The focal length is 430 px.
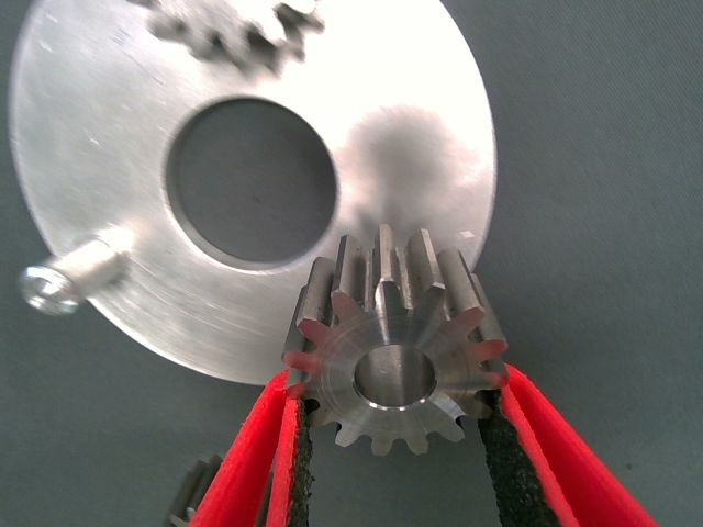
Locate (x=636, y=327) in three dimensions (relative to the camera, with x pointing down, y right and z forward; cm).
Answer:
(1.9, 9.3, 13.8)

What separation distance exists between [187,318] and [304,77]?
0.08 m

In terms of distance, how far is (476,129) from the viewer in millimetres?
111

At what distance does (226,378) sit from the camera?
148mm

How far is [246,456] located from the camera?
6.8 centimetres

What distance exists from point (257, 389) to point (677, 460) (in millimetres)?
160

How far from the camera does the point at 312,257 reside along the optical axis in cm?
13.0

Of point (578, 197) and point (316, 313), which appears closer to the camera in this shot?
point (316, 313)

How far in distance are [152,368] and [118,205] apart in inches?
2.46

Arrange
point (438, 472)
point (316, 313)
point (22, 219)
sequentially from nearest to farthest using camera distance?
1. point (316, 313)
2. point (22, 219)
3. point (438, 472)

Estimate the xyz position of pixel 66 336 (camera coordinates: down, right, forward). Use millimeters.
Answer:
(24, -104, 151)

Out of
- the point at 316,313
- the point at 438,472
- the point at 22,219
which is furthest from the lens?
the point at 438,472

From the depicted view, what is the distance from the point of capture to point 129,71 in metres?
0.11

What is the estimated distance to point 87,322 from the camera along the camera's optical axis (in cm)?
14.8

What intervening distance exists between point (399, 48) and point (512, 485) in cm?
9.9

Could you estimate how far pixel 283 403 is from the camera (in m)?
0.08

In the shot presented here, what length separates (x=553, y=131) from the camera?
0.381 feet

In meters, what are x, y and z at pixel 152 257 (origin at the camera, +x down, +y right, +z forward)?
(-0.004, -0.063, 0.131)

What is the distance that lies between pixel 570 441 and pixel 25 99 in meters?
0.15

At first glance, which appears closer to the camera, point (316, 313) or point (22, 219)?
point (316, 313)

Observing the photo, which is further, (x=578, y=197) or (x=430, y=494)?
(x=430, y=494)

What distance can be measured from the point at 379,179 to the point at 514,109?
0.135 feet

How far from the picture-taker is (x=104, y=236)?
0.13 metres
